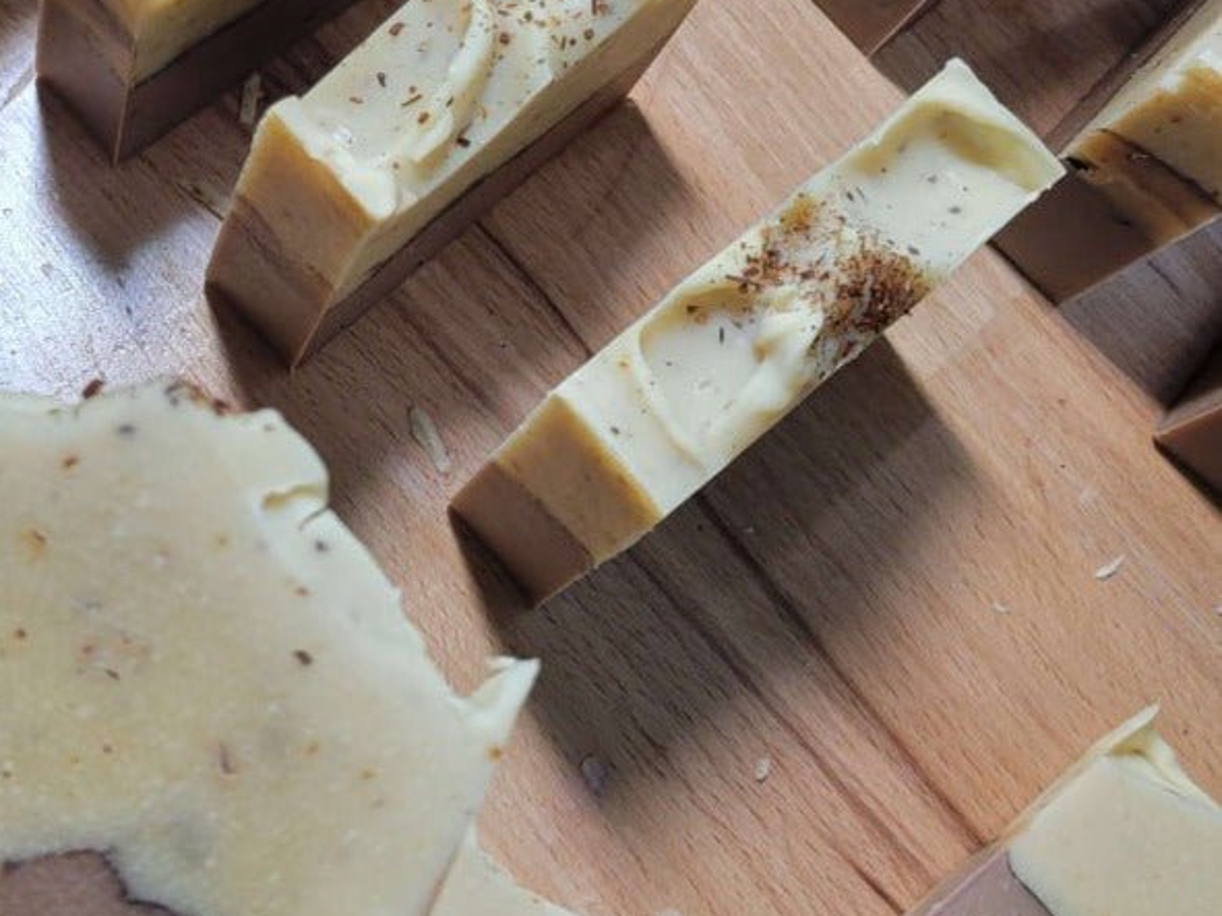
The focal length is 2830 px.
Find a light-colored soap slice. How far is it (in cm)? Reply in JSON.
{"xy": [755, 333], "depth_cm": 33.8}
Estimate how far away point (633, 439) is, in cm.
33.2
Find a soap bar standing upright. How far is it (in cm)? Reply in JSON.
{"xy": [472, 83], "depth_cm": 32.9}
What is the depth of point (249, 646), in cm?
26.8
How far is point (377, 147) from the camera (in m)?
0.331
